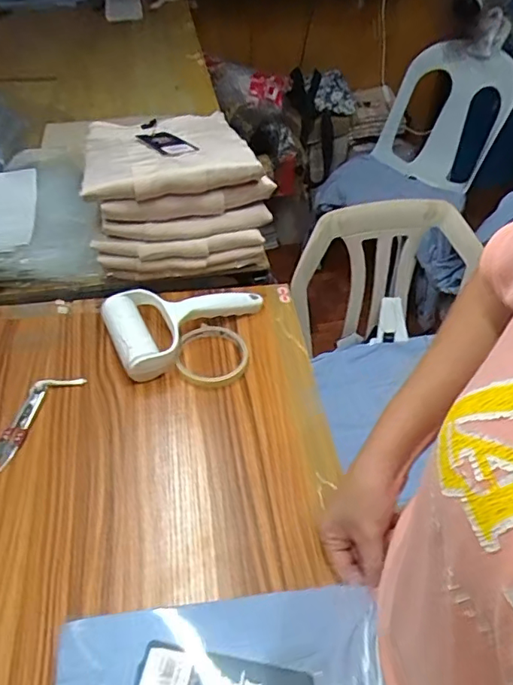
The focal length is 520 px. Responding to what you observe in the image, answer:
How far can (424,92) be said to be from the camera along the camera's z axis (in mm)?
1998

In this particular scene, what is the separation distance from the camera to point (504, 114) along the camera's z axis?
1.696 m

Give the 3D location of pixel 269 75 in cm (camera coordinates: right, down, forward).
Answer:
(4.9, -98.5, 192.5)

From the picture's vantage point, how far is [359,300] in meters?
1.140

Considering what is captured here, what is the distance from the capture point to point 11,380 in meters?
0.581

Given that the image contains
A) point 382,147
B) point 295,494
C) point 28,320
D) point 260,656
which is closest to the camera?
point 260,656

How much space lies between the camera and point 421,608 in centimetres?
29.1

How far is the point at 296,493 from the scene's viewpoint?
0.501 m

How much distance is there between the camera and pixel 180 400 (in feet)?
1.879

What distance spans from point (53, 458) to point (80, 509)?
0.219ft

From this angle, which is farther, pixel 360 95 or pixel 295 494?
pixel 360 95

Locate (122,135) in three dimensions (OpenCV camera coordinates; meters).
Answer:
(-0.192, -0.297, 0.747)

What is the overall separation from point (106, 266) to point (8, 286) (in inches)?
5.04

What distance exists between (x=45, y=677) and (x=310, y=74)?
2.116 metres

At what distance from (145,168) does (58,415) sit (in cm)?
29.2

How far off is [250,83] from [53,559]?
5.749ft

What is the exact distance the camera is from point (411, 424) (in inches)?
16.82

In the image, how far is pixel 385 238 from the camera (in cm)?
107.0

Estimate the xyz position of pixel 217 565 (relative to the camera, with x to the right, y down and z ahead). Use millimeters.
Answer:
(-34, 194, 454)

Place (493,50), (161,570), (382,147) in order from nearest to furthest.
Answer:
1. (161,570)
2. (493,50)
3. (382,147)

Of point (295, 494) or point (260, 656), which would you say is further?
point (295, 494)

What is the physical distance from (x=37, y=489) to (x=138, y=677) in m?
0.204

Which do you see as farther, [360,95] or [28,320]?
[360,95]
